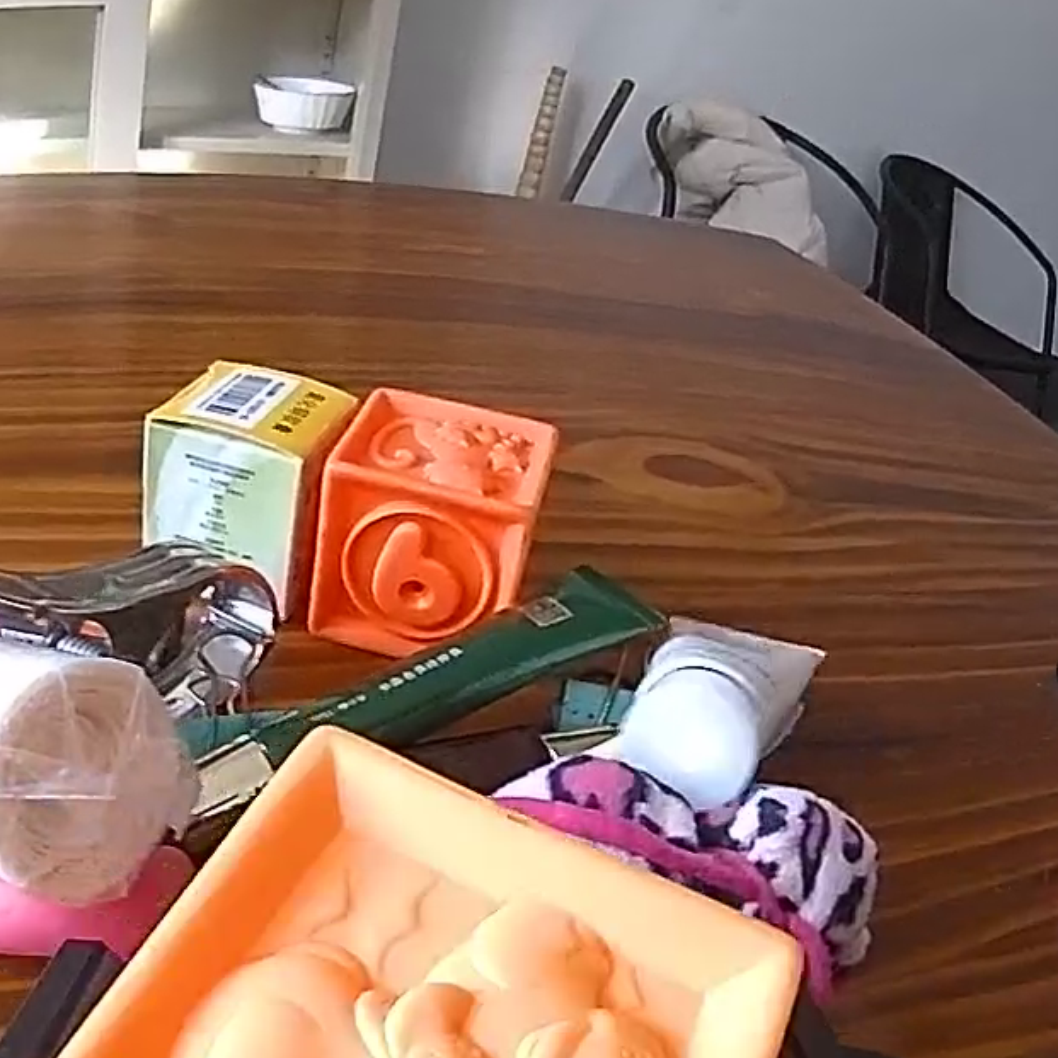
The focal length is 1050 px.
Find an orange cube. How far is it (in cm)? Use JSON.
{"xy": [435, 489], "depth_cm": 24.9}
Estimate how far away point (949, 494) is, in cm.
44.4
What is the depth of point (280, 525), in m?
0.265
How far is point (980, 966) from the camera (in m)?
0.223
